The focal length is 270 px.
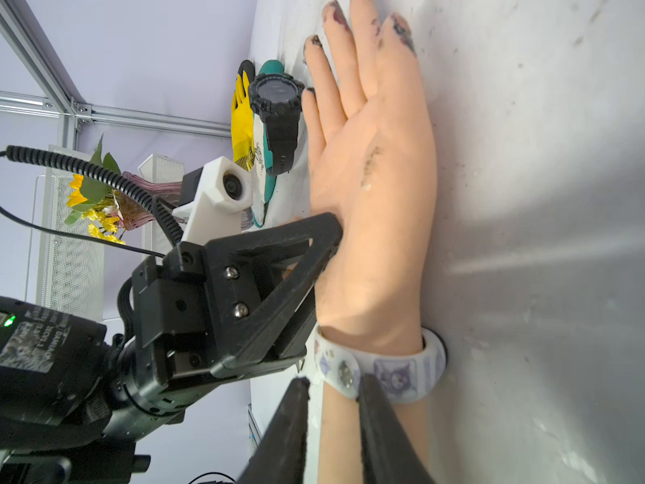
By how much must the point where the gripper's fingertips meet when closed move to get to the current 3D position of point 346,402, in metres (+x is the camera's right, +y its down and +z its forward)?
(0.005, 0.005, 0.003)

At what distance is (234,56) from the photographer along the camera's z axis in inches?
23.40

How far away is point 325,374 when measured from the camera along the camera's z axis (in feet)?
0.344

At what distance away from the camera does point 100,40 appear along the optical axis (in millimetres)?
536

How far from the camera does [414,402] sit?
0.101 metres

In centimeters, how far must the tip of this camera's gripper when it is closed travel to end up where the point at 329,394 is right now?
1.0

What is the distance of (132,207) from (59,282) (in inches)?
11.92

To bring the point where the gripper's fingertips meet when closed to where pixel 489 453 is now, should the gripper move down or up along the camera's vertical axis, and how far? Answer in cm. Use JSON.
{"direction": "down", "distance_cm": 2.5}

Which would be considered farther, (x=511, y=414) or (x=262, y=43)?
(x=262, y=43)

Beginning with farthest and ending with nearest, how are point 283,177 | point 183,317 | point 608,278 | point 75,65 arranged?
point 75,65
point 283,177
point 183,317
point 608,278

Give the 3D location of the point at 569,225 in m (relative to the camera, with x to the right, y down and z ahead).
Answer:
(0.070, -0.004, 0.074)

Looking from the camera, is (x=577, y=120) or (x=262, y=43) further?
(x=262, y=43)

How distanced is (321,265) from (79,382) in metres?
0.148

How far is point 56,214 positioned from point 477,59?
0.820 meters

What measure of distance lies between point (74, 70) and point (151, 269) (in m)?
0.727

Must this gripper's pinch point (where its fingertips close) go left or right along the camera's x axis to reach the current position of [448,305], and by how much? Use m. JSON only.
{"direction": "right", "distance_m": 0.050}

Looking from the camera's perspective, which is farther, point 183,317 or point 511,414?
point 183,317

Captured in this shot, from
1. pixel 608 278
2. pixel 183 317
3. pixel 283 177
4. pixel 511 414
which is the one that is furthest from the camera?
pixel 283 177

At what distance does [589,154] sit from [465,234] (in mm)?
43

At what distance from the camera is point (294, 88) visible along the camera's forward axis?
0.253m

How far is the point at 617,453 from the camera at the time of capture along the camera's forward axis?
0.068 m

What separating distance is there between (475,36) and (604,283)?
0.283ft

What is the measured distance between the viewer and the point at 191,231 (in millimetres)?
182

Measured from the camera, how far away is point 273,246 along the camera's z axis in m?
0.149

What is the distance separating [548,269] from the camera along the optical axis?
3.14 inches

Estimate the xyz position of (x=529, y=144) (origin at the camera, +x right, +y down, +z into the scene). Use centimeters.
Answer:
(6.4, -2.8, 8.1)

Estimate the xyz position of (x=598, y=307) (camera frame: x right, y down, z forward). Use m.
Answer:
(0.073, 0.016, 0.070)
